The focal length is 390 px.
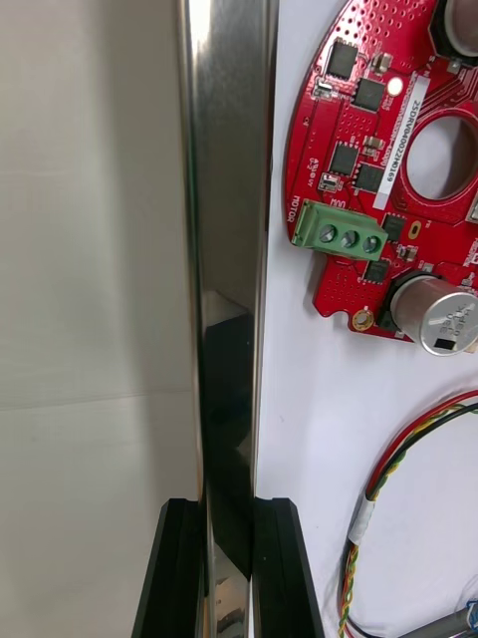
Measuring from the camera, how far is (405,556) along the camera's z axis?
226mm

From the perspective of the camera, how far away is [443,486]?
8.06 inches

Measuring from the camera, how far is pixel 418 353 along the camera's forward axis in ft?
0.533

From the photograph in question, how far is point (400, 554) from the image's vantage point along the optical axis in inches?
8.80

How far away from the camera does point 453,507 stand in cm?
21.5

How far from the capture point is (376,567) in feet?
0.732

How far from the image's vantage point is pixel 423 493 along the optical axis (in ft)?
0.668

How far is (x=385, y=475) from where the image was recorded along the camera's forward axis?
18.8 cm
